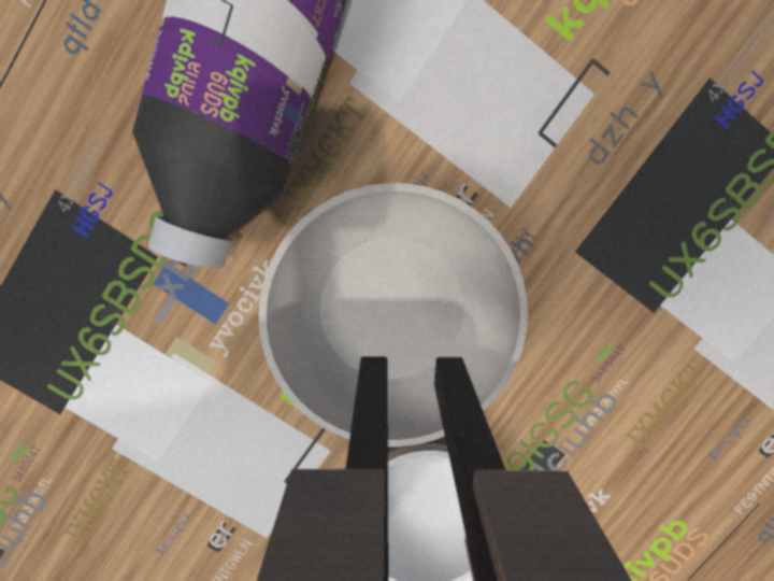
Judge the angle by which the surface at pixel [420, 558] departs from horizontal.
60 degrees.

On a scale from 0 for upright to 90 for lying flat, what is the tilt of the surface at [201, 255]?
45 degrees.

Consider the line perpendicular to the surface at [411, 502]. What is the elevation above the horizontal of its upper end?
90 degrees.

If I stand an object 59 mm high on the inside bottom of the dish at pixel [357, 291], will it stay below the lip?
No.

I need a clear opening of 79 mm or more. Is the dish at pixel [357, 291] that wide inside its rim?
Yes.

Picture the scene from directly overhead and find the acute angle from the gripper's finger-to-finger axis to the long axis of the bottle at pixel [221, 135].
69 degrees.

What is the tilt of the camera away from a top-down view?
8 degrees.

